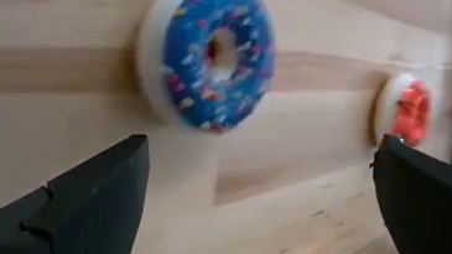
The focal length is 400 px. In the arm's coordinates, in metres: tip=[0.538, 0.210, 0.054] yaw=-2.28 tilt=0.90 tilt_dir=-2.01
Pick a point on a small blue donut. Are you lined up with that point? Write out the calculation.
Small blue donut: at (207, 51)
Going straight down, the gripper lands at: (179, 137)
Error right in the picture ≈ -0.005 m (measured parallel to the ground, though from here the point appears right of the landing spot)
Error up in the picture ≈ 0.029 m
Picture right, in the arm's axes = (cos(yaw), sin(yaw)) = (cos(-2.28), sin(-2.28)) = (-0.651, -0.759)
Picture up, in the arm's axes = (-sin(yaw), cos(yaw)) = (0.759, -0.651)
Move = error right × picture right + error up × picture up = -0.005 × (-0.651, -0.759) + 0.029 × (0.759, -0.651) = (0.025, -0.015) m
Target = tip + move = (0.538, 0.210) + (0.025, -0.015) = (0.563, 0.195) m
Distance to move = √(0.025² + (-0.015)²) = 0.029 m
Lined up (within 0.02 m)? 0.029 ≥ 0.02, so no
